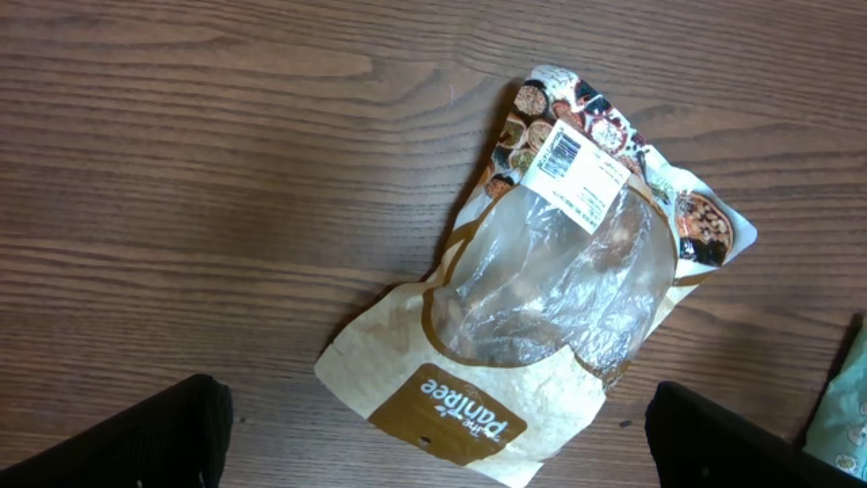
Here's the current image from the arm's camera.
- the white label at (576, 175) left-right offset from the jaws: right: 7.0 centimetres
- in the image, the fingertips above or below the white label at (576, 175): below
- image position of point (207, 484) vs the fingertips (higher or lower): lower
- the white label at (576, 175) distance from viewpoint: 21.6 centimetres
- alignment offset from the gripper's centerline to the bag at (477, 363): right: 2.2 centimetres and down: 7.9 centimetres
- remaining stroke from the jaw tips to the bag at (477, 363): 10.2 centimetres
